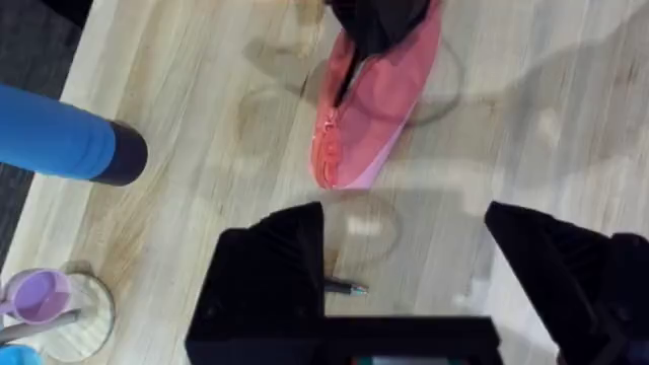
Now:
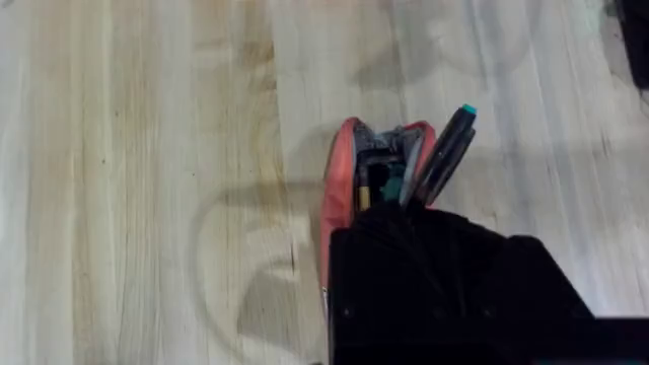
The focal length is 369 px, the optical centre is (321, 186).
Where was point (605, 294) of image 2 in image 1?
[567, 210]
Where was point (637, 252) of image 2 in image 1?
[616, 185]
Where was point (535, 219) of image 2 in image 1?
[529, 124]
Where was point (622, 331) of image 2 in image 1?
on the gripper
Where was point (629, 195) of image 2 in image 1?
[633, 132]
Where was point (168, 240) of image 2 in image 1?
[215, 42]
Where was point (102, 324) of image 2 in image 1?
[146, 89]
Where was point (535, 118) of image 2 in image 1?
[571, 35]
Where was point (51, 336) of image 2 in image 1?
[109, 84]
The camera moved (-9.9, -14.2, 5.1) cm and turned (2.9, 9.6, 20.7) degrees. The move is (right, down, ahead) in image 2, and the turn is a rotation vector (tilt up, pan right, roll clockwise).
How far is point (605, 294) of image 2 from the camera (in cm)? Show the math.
Match in image 1: (567, 210)
Lens distortion: small
With the camera's turn undone = (567, 210) rotated by (-2.9, -9.6, -20.7) degrees = (483, 155)
Disparity in y = 155 − 294 = -139 px
Pixels from centre = 155 − 186 = -31 px
Depth = (focal length × move down − pixels from centre × move ahead) / disparity = (369 × (-14.2) − (-31) × 5.1) / (-139) = (-5239.8 − (-158.1)) / (-139) = -5081.7 / (-139) = 36.6 cm
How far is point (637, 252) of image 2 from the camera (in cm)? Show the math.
Match in image 1: (616, 185)
Lens distortion: small
With the camera's turn undone = (616, 185) rotated by (-2.9, -9.6, -20.7) degrees = (512, 120)
Disparity in y = 120 − 252 = -132 px
Pixels from centre = 120 − 186 = -66 px
Depth = (focal length × move down − pixels from centre × move ahead) / disparity = (369 × (-14.2) − (-66) × 5.1) / (-132) = (-5239.8 − (-336.6)) / (-132) = -4903.2 / (-132) = 37.1 cm
